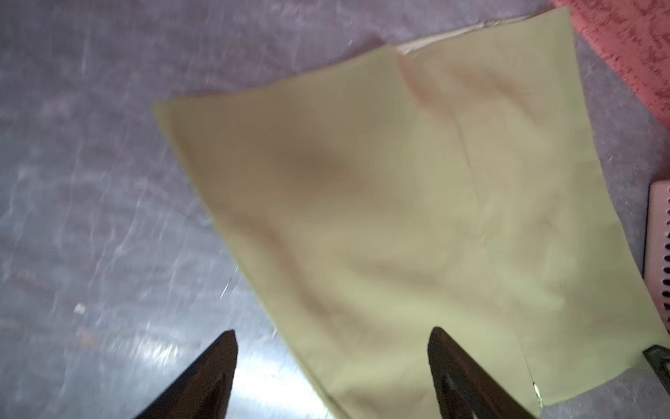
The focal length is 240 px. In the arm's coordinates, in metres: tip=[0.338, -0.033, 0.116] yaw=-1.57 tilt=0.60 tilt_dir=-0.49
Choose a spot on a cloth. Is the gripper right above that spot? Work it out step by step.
Cloth: pixel (399, 182)
Going straight down, the gripper lands at: (294, 279)
Error right in the picture ≈ 0.099 m
Error up in the picture ≈ 0.079 m
Picture right, in the arm's axes = (cos(yaw), sin(yaw)) = (cos(-1.57), sin(-1.57)) = (0.001, -1.000)
Picture up, in the arm's axes = (-sin(yaw), cos(yaw)) = (1.000, 0.001)
Move = error right · picture right + error up · picture up = 0.099 · (0.001, -1.000) + 0.079 · (1.000, 0.001) = (0.079, -0.099) m
New position = tip + move = (0.338, -0.033) + (0.079, -0.099) = (0.417, -0.132) m
Distance to move = √(0.079² + (-0.099)²) = 0.127 m
Lined up (within 0.02 m)? 0.127 ≥ 0.02, so no
